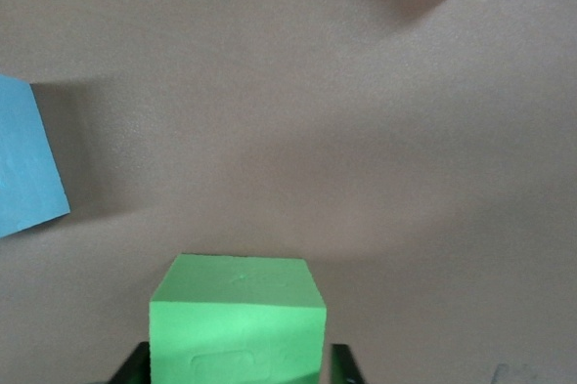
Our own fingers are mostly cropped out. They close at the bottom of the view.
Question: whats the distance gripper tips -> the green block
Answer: 4.7 cm

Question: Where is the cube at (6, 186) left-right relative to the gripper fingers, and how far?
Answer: 8.3 cm to the left

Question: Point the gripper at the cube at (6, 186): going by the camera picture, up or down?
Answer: up

